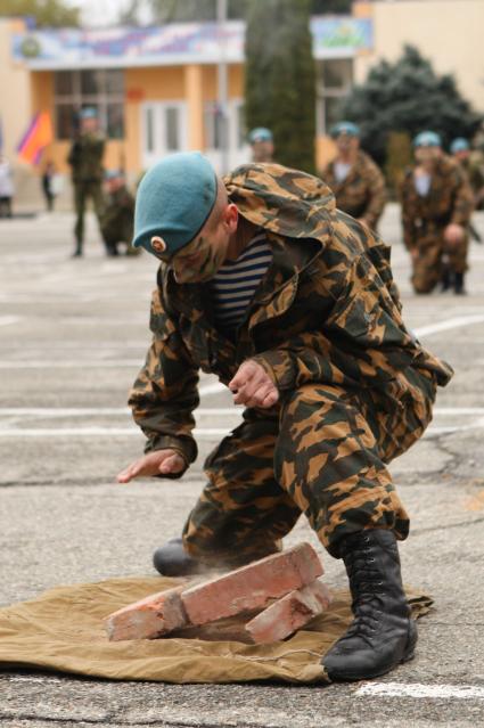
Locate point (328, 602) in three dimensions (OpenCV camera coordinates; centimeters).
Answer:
(24, 65, 445)

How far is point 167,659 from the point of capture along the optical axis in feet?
13.4

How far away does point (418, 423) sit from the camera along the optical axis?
4.57 m

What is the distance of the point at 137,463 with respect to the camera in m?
4.54

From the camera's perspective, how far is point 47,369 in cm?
1079

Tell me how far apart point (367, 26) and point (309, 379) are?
52.4 meters

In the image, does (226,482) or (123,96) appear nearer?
(226,482)

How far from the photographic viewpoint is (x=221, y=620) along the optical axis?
4.56 metres

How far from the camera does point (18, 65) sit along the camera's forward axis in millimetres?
60438

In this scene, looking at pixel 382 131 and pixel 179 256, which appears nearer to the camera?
pixel 179 256

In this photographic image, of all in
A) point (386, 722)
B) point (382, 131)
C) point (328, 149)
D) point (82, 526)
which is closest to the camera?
point (386, 722)

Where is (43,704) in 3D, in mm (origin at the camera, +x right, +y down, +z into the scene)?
(-469, 807, 3830)

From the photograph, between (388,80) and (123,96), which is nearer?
(388,80)

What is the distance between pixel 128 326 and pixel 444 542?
8317mm

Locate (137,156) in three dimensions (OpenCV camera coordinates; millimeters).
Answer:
(-3947, -7808, 60906)

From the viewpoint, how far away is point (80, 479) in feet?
22.5

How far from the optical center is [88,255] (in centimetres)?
2430

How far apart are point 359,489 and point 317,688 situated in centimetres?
51

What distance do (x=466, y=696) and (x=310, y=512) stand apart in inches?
24.9

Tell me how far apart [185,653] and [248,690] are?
0.34m

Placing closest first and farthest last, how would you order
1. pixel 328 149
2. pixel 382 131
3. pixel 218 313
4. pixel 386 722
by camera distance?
pixel 386 722 → pixel 218 313 → pixel 382 131 → pixel 328 149

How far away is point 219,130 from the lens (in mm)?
60281

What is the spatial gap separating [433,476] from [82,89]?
191 ft
